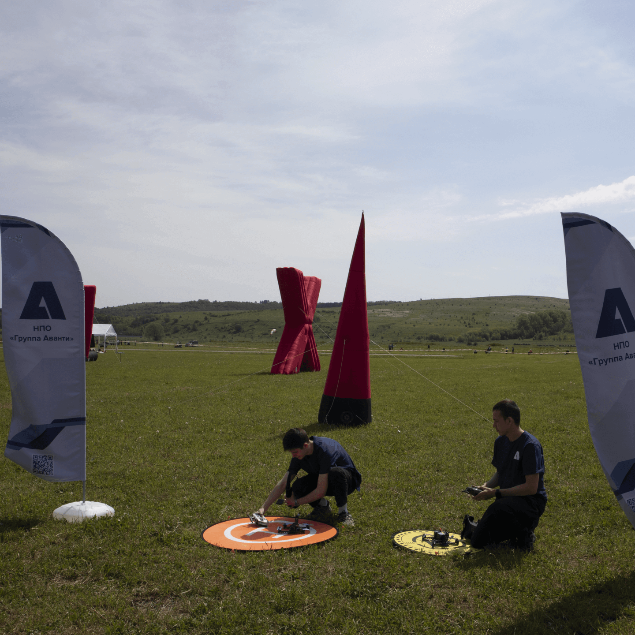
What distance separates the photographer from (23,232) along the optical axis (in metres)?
5.94

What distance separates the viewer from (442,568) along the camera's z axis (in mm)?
4562

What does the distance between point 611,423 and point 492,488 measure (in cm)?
149

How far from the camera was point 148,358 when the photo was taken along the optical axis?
1485 inches

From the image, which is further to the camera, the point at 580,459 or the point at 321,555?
the point at 580,459

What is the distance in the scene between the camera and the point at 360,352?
12023mm

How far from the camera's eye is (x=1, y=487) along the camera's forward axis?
7254 millimetres

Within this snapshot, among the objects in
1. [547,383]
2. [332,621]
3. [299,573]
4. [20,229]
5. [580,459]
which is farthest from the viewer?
[547,383]

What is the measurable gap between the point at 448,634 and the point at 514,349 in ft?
179

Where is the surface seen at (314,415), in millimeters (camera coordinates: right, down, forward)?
(-87, 2558, 13117)

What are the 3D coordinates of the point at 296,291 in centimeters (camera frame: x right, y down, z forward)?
(-103, -127, 2462)

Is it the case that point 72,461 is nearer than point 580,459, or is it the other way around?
point 72,461

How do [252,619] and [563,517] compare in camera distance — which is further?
[563,517]

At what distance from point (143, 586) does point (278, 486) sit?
68.9 inches

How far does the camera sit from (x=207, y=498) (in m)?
6.69

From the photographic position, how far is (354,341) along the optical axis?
12.2 metres

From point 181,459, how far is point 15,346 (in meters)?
3.86

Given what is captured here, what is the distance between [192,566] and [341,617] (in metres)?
1.61

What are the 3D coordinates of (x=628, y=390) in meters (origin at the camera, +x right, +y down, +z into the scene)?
(2.57, 0.61, 4.14)

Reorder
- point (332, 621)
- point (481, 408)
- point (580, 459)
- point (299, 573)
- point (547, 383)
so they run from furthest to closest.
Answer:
1. point (547, 383)
2. point (481, 408)
3. point (580, 459)
4. point (299, 573)
5. point (332, 621)

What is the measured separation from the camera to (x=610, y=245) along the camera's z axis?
14.1 feet

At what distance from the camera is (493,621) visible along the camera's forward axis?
373cm

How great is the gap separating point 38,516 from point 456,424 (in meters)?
8.81
